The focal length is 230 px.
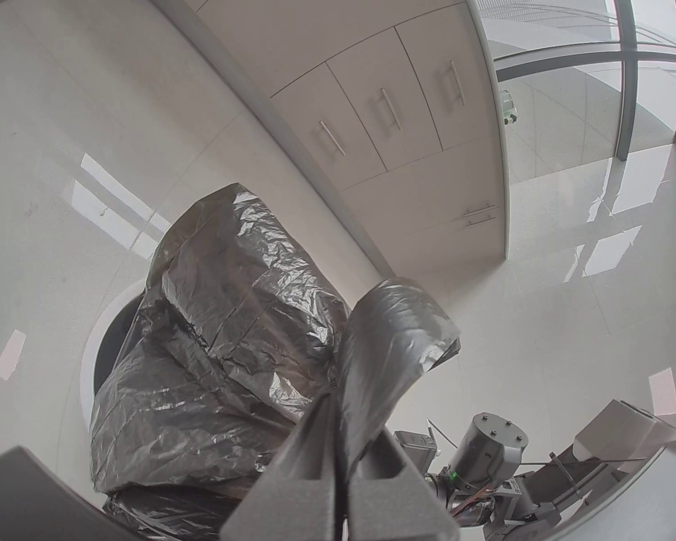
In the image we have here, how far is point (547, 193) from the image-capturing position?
1.184 meters

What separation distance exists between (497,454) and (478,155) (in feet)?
2.998

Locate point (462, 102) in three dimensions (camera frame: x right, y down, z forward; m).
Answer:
(0.395, -0.533, 0.588)

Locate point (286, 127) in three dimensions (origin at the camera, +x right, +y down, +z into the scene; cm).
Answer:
(-18.8, -51.9, 75.8)

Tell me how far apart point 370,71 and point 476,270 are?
1144 millimetres

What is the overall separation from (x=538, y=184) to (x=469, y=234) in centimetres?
86.1

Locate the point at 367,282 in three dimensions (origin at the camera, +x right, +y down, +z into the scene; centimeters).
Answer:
(16.2, 6.4, 129.5)

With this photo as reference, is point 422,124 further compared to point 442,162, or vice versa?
point 442,162

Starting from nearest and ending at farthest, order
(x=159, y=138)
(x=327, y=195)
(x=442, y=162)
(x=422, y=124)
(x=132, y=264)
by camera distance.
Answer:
(x=132, y=264)
(x=159, y=138)
(x=422, y=124)
(x=442, y=162)
(x=327, y=195)

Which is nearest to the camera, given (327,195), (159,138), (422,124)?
(159,138)

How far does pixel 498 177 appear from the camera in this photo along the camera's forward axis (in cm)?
78.9

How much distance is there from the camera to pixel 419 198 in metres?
0.934

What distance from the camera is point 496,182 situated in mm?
810

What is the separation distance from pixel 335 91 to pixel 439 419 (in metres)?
1.404

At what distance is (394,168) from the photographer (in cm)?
82.9

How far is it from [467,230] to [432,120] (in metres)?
0.593

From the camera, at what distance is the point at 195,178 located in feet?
1.609

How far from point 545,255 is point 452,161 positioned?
33.20 inches

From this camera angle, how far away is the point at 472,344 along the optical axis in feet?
3.460

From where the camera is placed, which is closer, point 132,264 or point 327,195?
point 132,264

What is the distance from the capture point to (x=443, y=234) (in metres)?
1.089

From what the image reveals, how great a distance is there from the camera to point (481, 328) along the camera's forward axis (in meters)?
1.069

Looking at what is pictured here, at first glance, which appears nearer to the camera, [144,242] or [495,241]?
[144,242]
